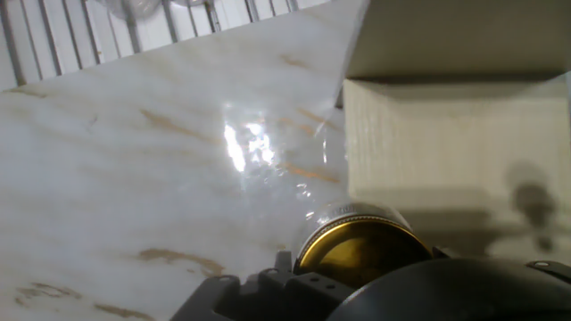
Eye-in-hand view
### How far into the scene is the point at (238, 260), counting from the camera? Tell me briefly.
Somewhere near 43.9 cm.

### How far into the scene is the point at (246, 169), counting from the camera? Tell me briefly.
Somewhere near 44.3 cm.

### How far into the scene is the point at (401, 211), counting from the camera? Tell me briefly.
Somewhere near 30.6 cm.

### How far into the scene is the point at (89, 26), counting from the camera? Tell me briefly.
Somewhere near 45.5 cm.

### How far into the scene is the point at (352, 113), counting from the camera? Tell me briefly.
Somewhere near 31.1 cm.

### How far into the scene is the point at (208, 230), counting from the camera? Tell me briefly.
Somewhere near 44.1 cm.

